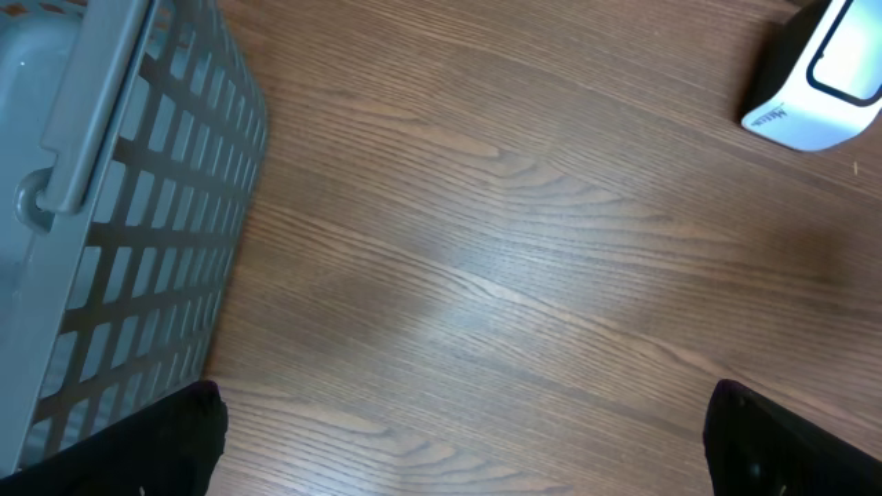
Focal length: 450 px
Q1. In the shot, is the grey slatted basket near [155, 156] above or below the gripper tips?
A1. above

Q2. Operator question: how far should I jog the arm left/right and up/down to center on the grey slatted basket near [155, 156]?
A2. 0.136m to the left; 0.019m up

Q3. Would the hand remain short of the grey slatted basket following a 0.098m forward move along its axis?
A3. yes

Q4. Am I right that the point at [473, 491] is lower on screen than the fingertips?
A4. yes

